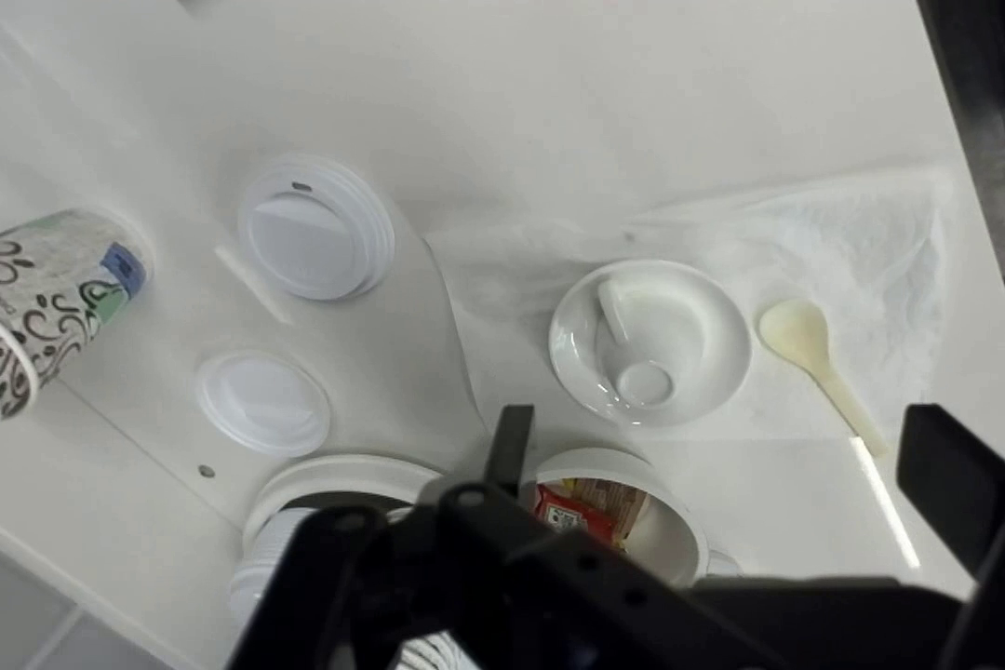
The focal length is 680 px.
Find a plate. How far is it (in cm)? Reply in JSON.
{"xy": [727, 345], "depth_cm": 39.7}
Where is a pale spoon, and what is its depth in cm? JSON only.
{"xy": [805, 339], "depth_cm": 39.4}
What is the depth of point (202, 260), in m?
0.424
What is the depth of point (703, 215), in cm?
36.5
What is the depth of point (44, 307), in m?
0.352
